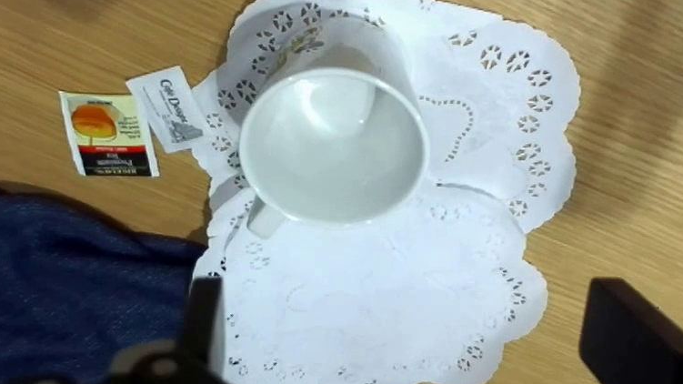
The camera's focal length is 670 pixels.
camera-to-white doily at [381, 306] distance: 51.5 centimetres
the flat rectangular tea sachet at [107, 136] z-depth: 43.5 centimetres
pixel [51, 227] distance from lens: 46.2 centimetres
the small white packet at [166, 110] depth (from camera): 42.2 centimetres
estimated depth of pixel [390, 107]: 38.3 centimetres
